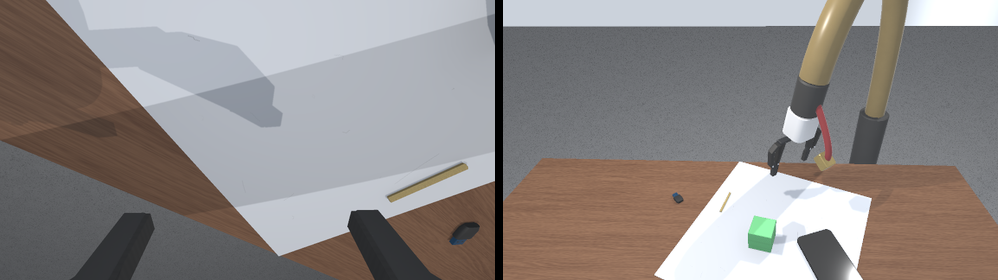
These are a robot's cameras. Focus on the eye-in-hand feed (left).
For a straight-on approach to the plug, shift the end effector 22 cm to the right and 11 cm down.
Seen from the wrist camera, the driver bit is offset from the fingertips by 15 cm to the right.
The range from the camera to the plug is 22 cm.
